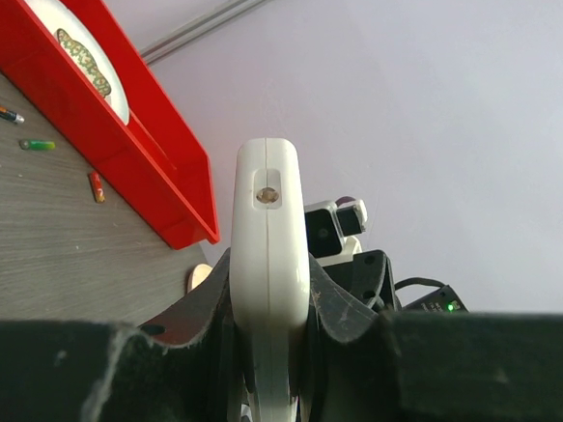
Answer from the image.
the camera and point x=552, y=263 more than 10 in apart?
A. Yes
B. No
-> A
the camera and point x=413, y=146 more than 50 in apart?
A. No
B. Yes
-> A
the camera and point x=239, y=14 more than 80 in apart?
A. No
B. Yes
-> A
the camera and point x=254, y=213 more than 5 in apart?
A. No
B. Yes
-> A
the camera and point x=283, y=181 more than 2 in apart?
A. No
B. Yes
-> B
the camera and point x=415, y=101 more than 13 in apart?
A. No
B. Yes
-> B
